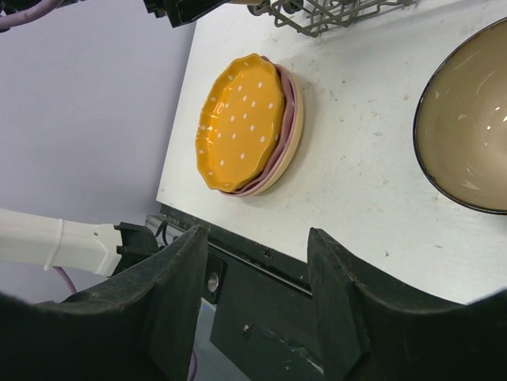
Holding the orange white-dotted scalloped plate @ x=243, y=110 in place, does the gripper have to shift left to align with it horizontally? Return a boolean.
True
If the orange white-dotted scalloped plate @ x=243, y=110 were picked up and set down at the brown bowl @ x=506, y=135, which way would it have moved across the image: left or right?
right
Would getting the brown bowl @ x=506, y=135 to the orange white-dotted scalloped plate @ x=243, y=110 involve moving it closer to the camera or farther from the camera?
farther
